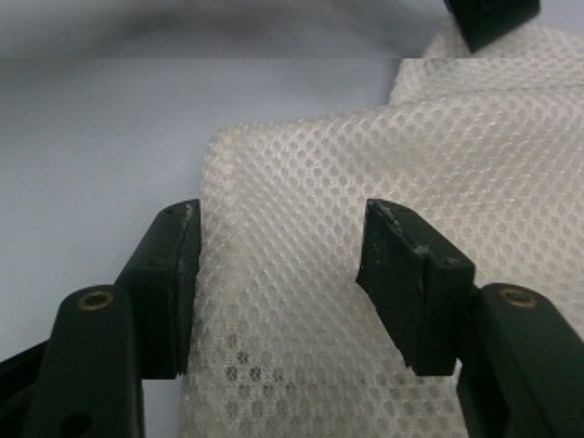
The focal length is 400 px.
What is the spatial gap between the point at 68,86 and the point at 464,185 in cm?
18.4

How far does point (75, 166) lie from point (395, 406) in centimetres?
15.0

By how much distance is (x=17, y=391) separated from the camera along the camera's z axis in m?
0.061

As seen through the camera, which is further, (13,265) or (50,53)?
(50,53)

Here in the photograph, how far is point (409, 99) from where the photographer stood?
6.76 inches

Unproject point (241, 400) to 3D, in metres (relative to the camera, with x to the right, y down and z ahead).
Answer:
(-0.011, 0.041, 0.089)

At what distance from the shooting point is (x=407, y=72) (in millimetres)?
174

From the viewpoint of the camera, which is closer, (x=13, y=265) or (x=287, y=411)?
(x=287, y=411)

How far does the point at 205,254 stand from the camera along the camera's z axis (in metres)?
0.112

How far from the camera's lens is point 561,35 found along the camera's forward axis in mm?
178

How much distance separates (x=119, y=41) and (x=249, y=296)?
0.542ft

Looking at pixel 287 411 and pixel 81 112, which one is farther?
pixel 81 112

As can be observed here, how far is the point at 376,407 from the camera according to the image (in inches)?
3.71

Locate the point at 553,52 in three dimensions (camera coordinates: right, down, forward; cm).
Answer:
(11.0, -7.1, 17.6)

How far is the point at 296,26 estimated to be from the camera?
0.190m

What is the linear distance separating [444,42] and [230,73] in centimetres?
9.4

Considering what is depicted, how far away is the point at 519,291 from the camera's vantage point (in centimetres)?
7.5
